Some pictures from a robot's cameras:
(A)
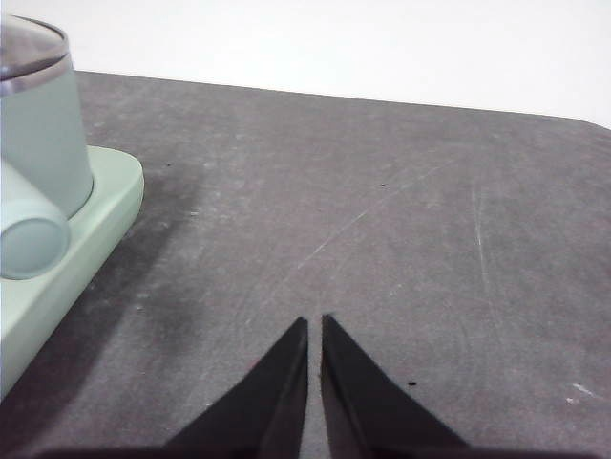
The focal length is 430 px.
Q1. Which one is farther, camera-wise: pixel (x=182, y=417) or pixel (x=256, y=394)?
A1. pixel (x=182, y=417)

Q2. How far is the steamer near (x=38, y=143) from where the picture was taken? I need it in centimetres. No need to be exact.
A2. 22 cm

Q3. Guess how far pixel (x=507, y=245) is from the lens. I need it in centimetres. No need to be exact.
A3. 38 cm

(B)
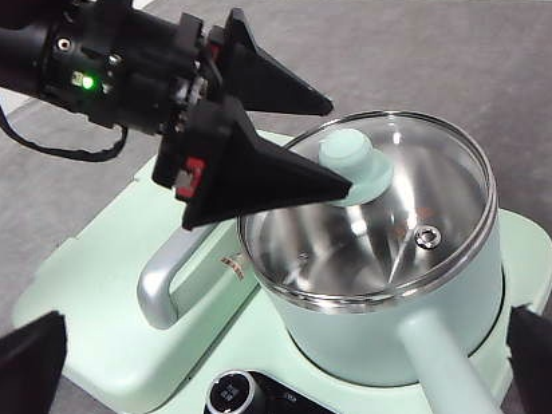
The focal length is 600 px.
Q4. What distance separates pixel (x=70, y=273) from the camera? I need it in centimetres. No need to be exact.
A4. 49 cm

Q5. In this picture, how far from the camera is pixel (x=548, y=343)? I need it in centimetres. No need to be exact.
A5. 10 cm

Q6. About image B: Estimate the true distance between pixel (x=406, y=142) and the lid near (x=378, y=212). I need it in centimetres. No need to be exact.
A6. 6 cm

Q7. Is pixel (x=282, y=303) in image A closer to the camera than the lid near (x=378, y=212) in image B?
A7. yes

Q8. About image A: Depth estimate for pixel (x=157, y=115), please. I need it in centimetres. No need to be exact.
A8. 55 cm

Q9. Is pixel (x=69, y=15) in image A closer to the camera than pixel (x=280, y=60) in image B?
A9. yes

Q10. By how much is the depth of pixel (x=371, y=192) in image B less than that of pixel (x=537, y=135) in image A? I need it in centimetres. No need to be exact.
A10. 28 cm

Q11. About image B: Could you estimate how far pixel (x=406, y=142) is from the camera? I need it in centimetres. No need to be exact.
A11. 38 cm

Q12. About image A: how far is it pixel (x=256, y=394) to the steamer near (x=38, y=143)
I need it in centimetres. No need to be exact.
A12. 21 cm

